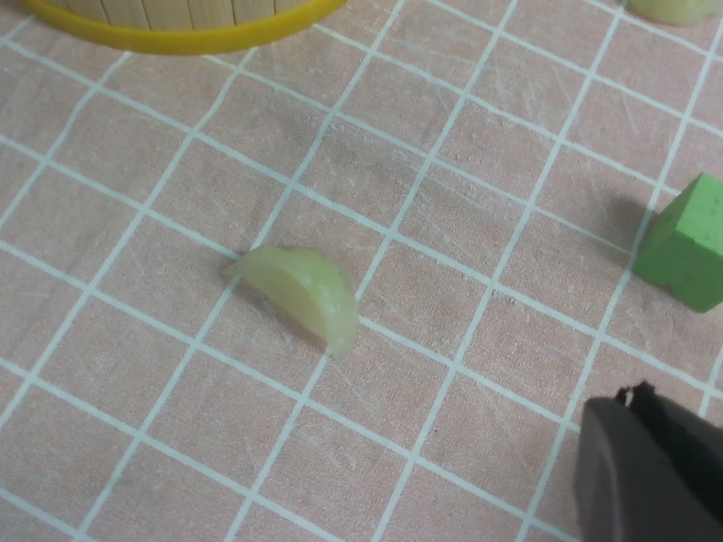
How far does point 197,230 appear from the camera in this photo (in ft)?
0.968

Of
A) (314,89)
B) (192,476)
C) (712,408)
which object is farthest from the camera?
(314,89)

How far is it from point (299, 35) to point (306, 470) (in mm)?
204

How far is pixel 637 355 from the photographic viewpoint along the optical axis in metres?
0.288

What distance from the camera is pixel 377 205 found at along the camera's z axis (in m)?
0.305

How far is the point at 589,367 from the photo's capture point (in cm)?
28.5

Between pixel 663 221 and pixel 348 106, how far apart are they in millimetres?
149

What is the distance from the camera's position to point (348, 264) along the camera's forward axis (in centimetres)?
29.4

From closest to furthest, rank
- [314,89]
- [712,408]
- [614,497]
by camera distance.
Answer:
[614,497]
[712,408]
[314,89]

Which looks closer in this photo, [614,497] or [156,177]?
[614,497]

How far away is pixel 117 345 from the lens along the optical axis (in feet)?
0.905

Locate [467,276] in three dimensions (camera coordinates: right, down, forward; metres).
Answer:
(0.046, 0.002, 0.296)

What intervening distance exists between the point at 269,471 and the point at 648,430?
0.190 m

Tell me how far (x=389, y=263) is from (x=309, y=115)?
0.081 metres

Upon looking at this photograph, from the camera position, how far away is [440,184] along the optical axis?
1.018 ft

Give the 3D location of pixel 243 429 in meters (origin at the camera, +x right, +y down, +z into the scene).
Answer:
(-0.046, 0.062, 0.267)

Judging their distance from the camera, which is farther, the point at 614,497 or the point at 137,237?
the point at 137,237

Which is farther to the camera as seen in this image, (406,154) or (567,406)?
(406,154)

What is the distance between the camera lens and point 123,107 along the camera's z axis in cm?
31.3

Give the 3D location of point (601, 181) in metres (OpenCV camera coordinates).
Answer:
(0.110, -0.041, 0.317)

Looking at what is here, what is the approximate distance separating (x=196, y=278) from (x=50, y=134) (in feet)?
0.315

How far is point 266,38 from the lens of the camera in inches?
12.85

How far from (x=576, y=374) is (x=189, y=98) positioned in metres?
0.211
